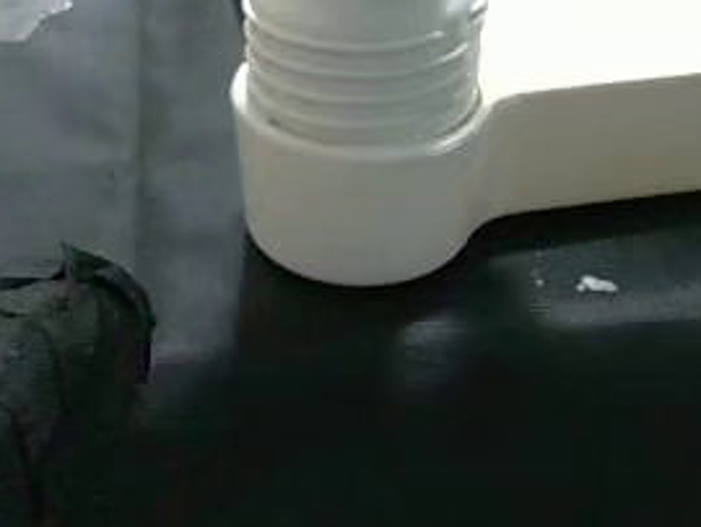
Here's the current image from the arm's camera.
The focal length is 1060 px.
> Which of the spot at pixel column 42, row 336 or the spot at pixel column 595, row 250 is the shorter distance from the camera?
The spot at pixel column 42, row 336 is nearer the lens.
> The spot at pixel column 377, row 458: less than 30 cm from camera?
yes
> Along the viewing direction, how far away is the spot at pixel column 665, row 525?
About 23.7 cm.
> please estimate depth for the spot at pixel column 180, row 440
Maybe 21.5 cm.
> In this picture, how far from the camera is the spot at pixel column 593, row 406?
Looks like 22.2 cm.
> What is the true 3D distance from the spot at pixel column 595, row 250 to the spot at pixel column 593, row 406?
Somewhere around 3.9 cm.
